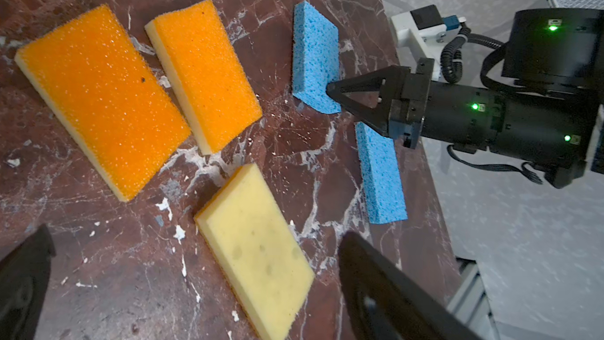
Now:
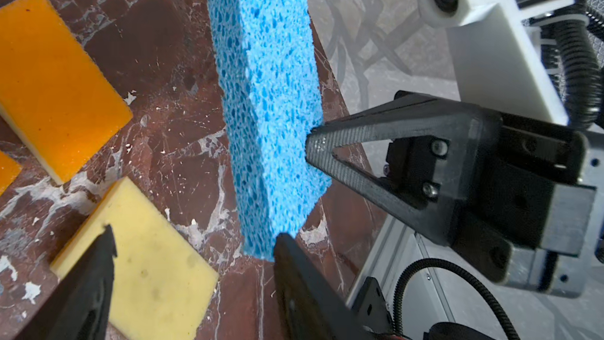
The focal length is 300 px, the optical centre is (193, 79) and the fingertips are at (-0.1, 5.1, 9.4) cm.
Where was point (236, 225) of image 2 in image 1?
[324, 239]
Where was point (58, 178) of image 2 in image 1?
[208, 149]
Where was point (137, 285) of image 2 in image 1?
[256, 255]
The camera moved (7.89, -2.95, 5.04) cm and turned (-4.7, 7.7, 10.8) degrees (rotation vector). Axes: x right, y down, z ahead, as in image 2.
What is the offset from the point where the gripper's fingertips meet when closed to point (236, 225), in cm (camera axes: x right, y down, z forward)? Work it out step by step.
Match in image 1: (324, 239)
Lens distortion: small
With the camera's turn undone = (324, 239) rotated by (4.7, -7.7, -10.8) degrees = (298, 181)
Shift in x = 298 - 236 = 62 px
Pixels from centre = 298 - 193 = 105 px
Depth = (focal length * move right - pixels from centre * move ahead) / shift = (300 * 7.89 - 105 * 5.04) / 62 = (2367 - 529.2) / 62 = 1837.8 / 62 = 29.6 cm
Right of the camera: about 4.2 cm
Down from the camera: about 13.5 cm
Offset = (right, down, depth) - fingertips = (4.2, 13.5, 29.6) - (-0.1, 5.1, 9.4) = (4.3, 8.4, 20.2) cm
Between the fingers? no
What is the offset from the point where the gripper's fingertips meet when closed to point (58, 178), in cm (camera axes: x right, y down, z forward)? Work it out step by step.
Match in image 1: (208, 149)
Lens distortion: small
With the camera's turn undone = (208, 149) rotated by (4.7, -7.7, -10.8) degrees = (178, 123)
Shift in x = 178 - 58 = 120 px
Pixels from centre = 178 - 193 = -15 px
Depth = (focal length * move right - pixels from centre * move ahead) / shift = (300 * 7.89 - (-15) * 5.04) / 120 = (2367 - (-75.6)) / 120 = 2442.6 / 120 = 20.4 cm
Right of the camera: about -9.2 cm
Down from the camera: about 6.3 cm
Offset = (right, down, depth) - fingertips = (-9.2, 6.3, 20.4) - (-0.1, 5.1, 9.4) = (-9.1, 1.2, 11.0) cm
Between the fingers? no
